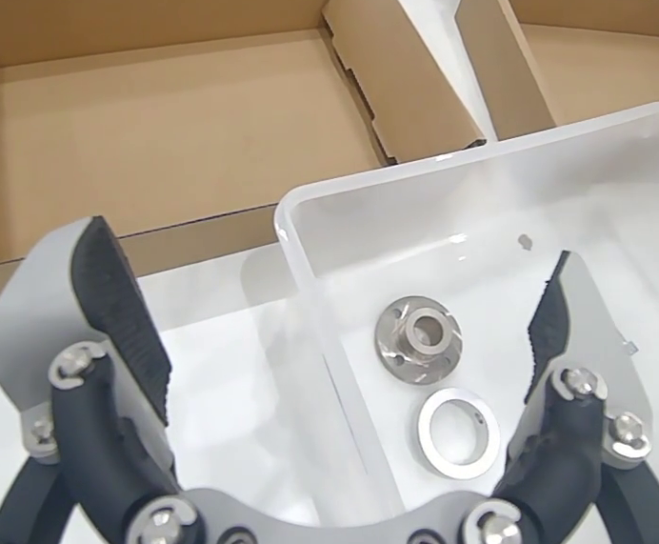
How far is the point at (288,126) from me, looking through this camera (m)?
0.362 meters
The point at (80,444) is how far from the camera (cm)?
7.4 centimeters
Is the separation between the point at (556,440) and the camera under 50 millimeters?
no
